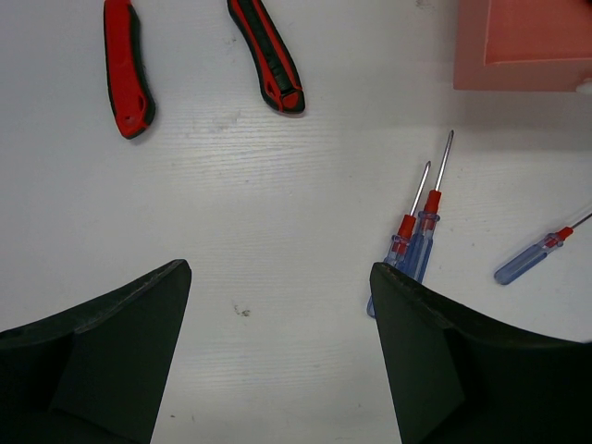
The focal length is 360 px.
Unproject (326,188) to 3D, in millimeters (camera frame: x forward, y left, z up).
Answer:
(356, -34, 39)

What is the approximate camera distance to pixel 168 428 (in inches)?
14.04

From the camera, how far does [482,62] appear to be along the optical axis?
0.250 meters

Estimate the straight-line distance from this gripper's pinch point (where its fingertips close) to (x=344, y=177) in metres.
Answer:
0.225

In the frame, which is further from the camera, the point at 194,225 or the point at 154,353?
the point at 194,225

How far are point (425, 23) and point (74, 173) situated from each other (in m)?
0.385

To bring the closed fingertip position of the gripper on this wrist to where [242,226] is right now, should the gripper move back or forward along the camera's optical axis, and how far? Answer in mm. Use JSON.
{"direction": "forward", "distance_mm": 209}

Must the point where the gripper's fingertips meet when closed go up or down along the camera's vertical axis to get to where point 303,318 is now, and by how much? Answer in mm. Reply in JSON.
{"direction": "down", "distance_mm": 72}

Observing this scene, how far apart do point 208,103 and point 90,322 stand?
319mm

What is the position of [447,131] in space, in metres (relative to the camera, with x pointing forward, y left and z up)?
(0.353, -0.152, 0.095)

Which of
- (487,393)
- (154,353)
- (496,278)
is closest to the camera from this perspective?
(487,393)

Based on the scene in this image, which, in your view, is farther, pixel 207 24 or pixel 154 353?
pixel 207 24

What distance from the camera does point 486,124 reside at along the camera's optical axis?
352mm

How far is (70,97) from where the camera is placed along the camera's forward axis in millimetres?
367

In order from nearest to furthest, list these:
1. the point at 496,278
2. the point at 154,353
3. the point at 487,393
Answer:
the point at 487,393
the point at 154,353
the point at 496,278

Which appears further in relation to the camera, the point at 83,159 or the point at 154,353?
the point at 83,159

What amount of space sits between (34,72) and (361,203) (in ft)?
1.186

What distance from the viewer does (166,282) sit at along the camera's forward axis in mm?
124

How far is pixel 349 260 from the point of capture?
354mm

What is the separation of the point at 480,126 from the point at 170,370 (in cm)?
39.0

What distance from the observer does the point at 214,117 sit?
36.2cm

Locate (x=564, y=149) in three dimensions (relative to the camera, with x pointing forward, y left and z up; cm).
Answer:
(34.9, -26.6, 7.7)

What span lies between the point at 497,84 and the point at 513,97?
76mm

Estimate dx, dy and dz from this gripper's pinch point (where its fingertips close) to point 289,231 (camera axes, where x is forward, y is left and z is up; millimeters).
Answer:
(207, -2, 13)

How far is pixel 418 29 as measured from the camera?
35.7cm

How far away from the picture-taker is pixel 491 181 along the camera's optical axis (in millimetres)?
351

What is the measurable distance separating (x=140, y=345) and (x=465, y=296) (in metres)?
0.328
